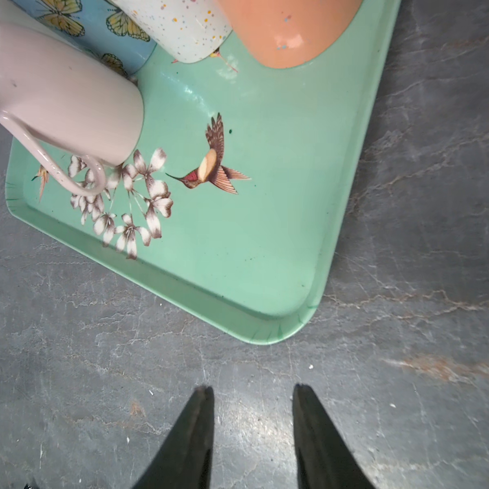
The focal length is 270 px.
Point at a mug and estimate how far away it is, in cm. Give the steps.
Pixel: (64, 97)
Opposite edges: (21, 143), (81, 50)
Apparent size = √((81 - 21)² + (143 - 50)²) = 111 px
True size ≈ 8.4 cm
Depth = focal length × true size / apparent size = 270 × 8.4 / 111 = 20.4 cm
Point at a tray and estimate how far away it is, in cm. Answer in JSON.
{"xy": [250, 254], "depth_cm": 19.4}
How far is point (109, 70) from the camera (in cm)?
24.0
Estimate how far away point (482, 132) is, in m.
0.137
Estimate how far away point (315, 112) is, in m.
0.176
